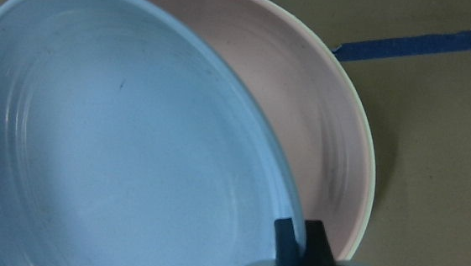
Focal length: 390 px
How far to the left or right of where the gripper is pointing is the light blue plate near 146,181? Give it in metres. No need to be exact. left: 0.07
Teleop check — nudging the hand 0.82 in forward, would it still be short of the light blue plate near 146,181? Yes
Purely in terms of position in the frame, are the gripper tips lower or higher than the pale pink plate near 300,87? Lower
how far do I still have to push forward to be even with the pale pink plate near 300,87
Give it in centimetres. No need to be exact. 6
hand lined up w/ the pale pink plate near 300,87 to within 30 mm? No
